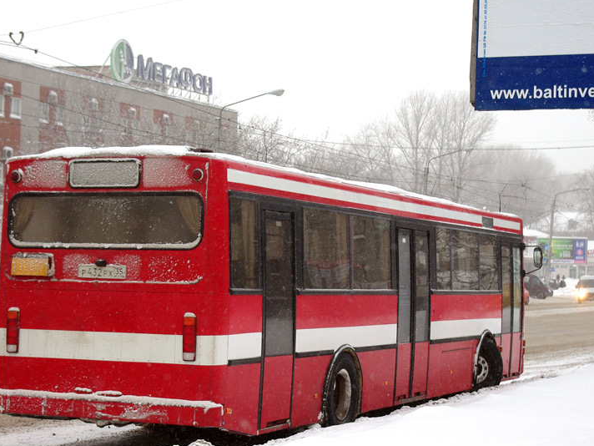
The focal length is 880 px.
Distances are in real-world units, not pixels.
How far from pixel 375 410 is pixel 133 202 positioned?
499cm

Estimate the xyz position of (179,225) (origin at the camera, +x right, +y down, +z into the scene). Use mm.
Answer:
(-1052, 26, 7875)

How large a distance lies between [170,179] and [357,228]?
303cm

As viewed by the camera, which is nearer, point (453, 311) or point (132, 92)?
point (453, 311)

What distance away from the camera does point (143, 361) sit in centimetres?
778

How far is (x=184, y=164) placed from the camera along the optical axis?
26.0ft

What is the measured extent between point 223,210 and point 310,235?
167 cm

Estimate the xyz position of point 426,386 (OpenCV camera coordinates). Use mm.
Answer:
(1798, 2261, 12150)

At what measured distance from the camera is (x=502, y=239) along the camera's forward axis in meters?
15.0

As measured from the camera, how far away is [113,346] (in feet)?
26.0

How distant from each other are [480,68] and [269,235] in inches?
121

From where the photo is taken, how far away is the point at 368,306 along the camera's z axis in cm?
1043

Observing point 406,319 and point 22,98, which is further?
point 22,98

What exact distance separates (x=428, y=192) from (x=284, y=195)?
5518 cm

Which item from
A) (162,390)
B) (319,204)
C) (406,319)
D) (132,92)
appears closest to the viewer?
(162,390)

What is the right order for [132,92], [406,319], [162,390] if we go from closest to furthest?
1. [162,390]
2. [406,319]
3. [132,92]

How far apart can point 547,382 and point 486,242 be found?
112 inches

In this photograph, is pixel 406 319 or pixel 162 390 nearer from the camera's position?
pixel 162 390

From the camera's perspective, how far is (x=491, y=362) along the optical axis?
14357 mm

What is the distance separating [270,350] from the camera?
8497mm

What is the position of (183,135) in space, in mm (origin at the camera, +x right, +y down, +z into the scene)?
(-4549, -3481, 35139)

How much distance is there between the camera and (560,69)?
9.49 meters

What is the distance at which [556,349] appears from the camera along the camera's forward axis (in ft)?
79.2
